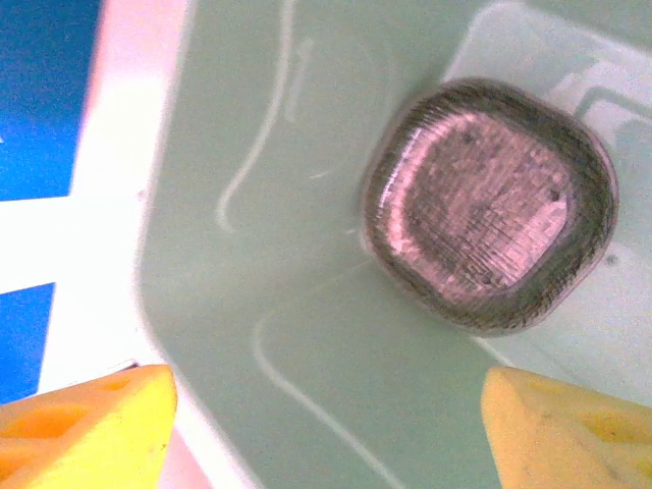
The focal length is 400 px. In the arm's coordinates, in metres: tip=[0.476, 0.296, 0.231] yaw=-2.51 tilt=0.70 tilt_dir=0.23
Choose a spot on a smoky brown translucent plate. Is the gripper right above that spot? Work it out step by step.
Smoky brown translucent plate: pixel (490, 198)
Going straight down, the gripper lands at: (522, 248)
Error right in the picture ≈ -0.022 m
Error up in the picture ≈ 0.029 m
Picture right, in the arm's axes = (cos(yaw), sin(yaw)) = (cos(-2.51), sin(-2.51)) = (-0.807, -0.590)
Picture up, in the arm's axes = (-sin(yaw), cos(yaw)) = (0.590, -0.807)
Move = error right × picture right + error up × picture up = -0.022 × (-0.807, -0.590) + 0.029 × (0.590, -0.807) = (0.035, -0.010) m
Target = tip + move = (0.476, 0.296) + (0.035, -0.010) = (0.511, 0.286) m
Distance to move = √(0.035² + (-0.010)²) = 0.036 m
Lined up (within 0.02 m)? 0.036 ≥ 0.02, so no
